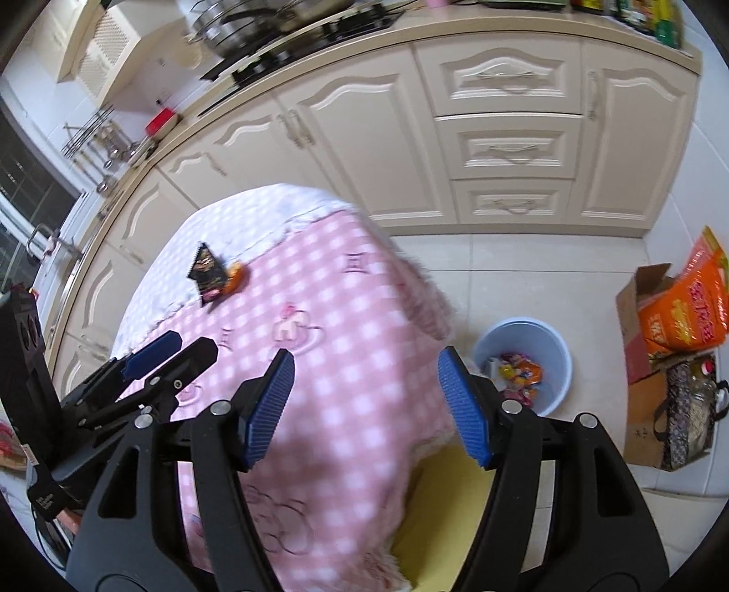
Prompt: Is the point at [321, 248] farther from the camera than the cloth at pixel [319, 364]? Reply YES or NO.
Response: YES

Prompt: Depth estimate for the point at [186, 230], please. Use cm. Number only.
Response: 43.0

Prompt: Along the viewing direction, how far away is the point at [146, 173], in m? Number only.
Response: 0.933

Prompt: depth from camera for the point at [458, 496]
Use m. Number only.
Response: 0.259

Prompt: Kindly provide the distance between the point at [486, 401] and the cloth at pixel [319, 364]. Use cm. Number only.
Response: 14.7

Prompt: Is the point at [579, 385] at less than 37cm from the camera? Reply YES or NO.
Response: NO

